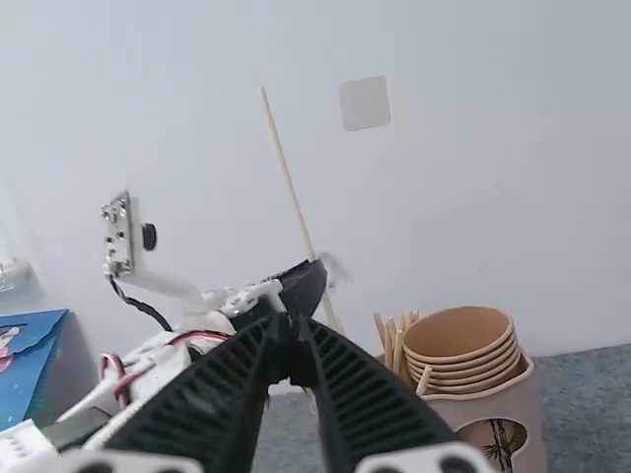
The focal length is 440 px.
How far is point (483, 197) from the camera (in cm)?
52.7
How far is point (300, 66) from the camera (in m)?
0.508
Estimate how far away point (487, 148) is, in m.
0.510
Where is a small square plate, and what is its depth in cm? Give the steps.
Pixel: (365, 103)
Edges: (360, 79), (369, 128)
Apparent size = √((369 − 360)² + (128 − 79)²) = 50 px
Actual size ≈ 5.4 cm
Distance = focal length × actual size / apparent size = 440 × 5.4 / 50 = 47.5 cm
